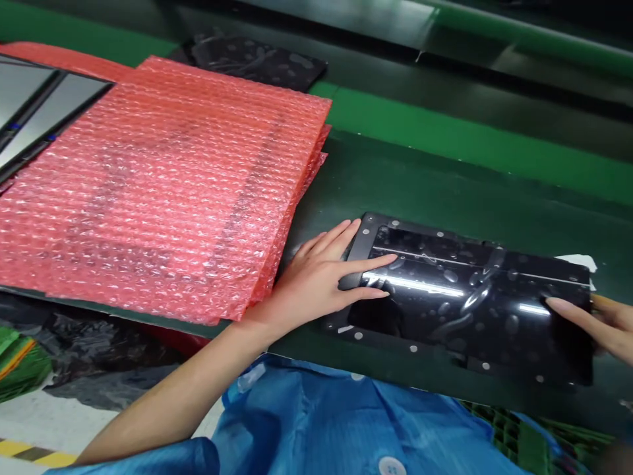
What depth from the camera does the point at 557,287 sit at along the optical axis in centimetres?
21.7

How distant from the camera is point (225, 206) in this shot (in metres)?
0.182

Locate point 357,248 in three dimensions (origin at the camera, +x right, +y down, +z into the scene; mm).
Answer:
(50, 17, 259)

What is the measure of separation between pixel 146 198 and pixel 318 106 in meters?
0.198

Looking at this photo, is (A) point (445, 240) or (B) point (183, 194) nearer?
(B) point (183, 194)

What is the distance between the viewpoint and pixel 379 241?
0.260 metres

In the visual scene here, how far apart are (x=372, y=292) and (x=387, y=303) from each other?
0.075 feet

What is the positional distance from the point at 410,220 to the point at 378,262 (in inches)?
3.86

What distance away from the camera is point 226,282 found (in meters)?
0.163

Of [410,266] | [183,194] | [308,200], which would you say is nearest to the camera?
[183,194]

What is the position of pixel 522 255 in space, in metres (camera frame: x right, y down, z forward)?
(0.239, 0.027, 0.234)

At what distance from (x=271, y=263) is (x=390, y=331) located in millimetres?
159

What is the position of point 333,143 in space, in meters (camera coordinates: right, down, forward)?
(0.027, -0.187, 0.324)

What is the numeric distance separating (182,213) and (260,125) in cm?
12.9

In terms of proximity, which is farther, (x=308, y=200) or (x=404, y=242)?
(x=308, y=200)

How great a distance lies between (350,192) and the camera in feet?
0.968

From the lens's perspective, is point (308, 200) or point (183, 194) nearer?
point (183, 194)

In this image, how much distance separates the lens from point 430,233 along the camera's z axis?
0.266 metres

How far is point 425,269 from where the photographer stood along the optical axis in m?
0.242

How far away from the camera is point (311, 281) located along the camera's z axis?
0.208 m

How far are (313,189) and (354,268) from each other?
0.154m

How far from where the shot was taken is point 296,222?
11.12 inches

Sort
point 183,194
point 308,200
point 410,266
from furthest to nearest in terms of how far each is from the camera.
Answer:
1. point 308,200
2. point 410,266
3. point 183,194
